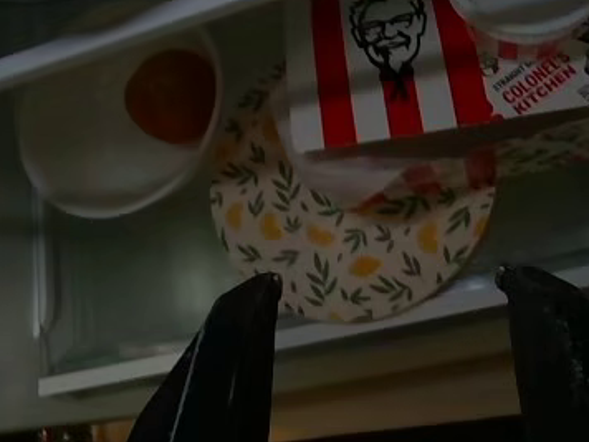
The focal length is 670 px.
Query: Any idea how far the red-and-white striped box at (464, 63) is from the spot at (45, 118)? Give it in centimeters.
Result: about 29.7 centimeters
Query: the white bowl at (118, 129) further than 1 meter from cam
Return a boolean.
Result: false
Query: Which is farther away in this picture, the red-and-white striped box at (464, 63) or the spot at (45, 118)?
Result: the spot at (45, 118)
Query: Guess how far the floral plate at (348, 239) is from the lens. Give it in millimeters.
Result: about 412 millimeters
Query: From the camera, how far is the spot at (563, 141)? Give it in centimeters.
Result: about 31.7 centimeters
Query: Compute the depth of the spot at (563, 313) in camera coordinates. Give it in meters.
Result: about 0.091 meters
